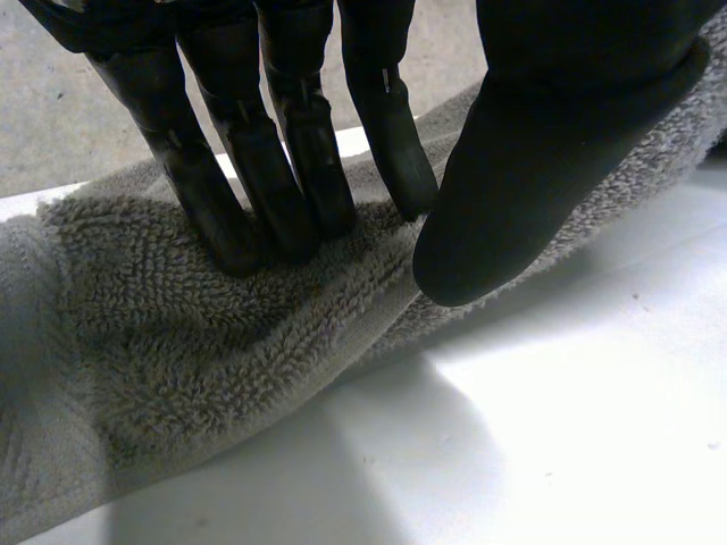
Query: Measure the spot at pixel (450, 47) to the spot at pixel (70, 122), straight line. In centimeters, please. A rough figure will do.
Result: 55 centimeters
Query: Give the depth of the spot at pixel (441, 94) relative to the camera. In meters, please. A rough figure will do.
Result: 0.73 meters
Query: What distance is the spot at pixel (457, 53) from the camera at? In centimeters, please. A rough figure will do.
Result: 72 centimeters
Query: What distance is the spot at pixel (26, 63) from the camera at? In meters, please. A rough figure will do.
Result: 0.49 meters
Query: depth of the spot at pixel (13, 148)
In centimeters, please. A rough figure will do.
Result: 52 centimeters
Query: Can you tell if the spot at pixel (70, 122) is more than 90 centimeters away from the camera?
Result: No
